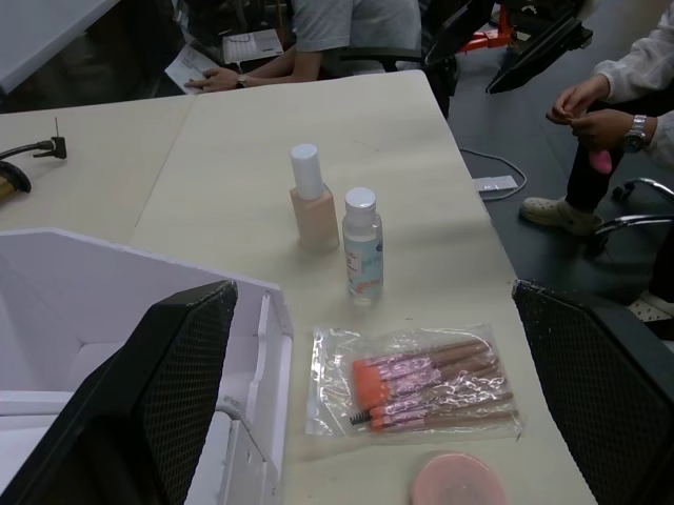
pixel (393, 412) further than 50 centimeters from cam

no

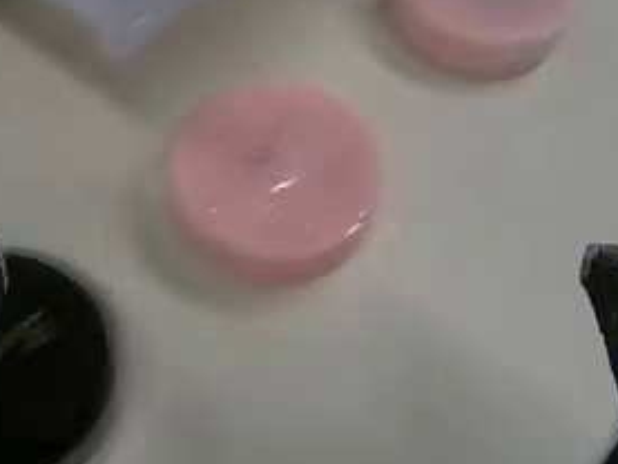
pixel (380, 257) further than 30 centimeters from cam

no

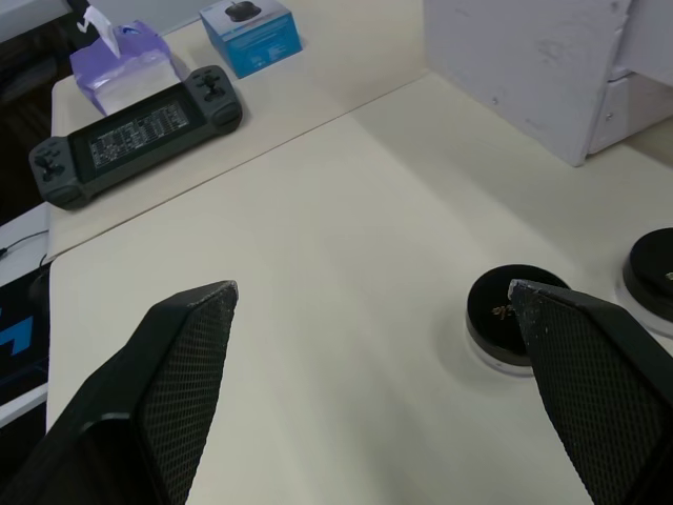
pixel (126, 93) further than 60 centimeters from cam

no

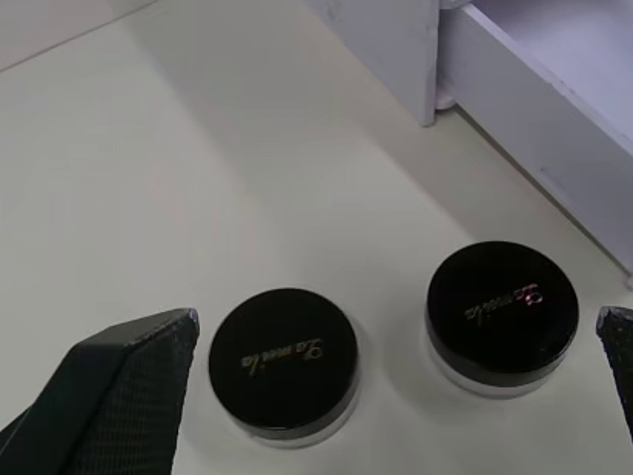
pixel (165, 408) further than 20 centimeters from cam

no

